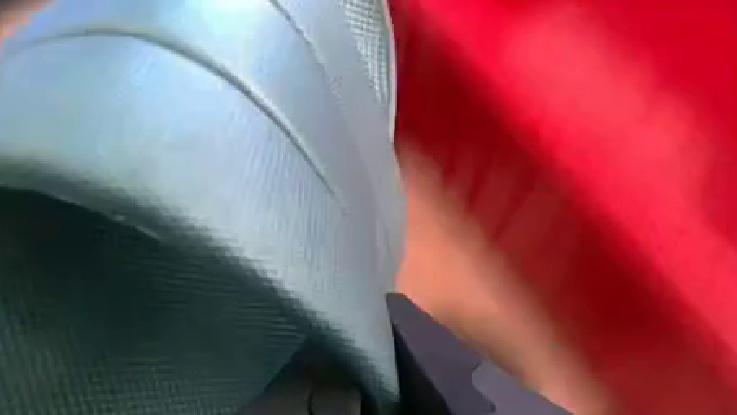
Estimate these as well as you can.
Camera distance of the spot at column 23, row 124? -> 2.4 inches.
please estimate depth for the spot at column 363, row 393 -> 2.8 inches.
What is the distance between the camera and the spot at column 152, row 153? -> 2.5 inches.
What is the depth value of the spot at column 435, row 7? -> 14.8 inches.
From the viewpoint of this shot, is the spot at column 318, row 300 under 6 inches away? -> Yes.
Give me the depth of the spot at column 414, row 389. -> 2.9 inches.
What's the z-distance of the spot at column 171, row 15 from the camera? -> 3.2 inches.
